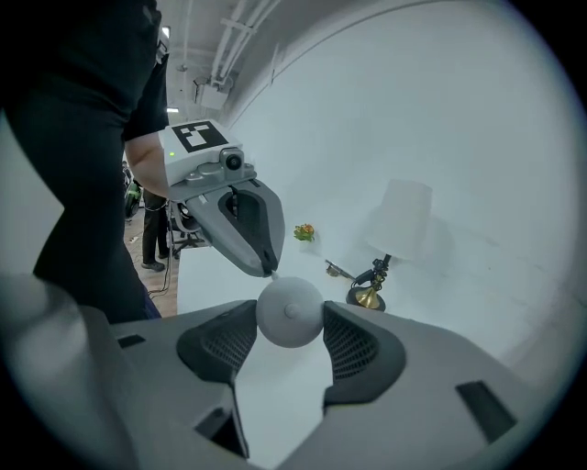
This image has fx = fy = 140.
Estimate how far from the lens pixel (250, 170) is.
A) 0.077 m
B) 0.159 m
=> B) 0.159 m
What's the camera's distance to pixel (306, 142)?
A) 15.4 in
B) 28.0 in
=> B) 28.0 in
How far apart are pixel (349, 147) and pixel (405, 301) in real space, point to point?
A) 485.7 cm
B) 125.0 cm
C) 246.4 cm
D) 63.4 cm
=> D) 63.4 cm
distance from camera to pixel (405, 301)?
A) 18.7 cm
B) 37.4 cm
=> B) 37.4 cm
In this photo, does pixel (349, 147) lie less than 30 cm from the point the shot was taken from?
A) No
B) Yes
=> A) No
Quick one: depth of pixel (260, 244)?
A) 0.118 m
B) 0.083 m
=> A) 0.118 m
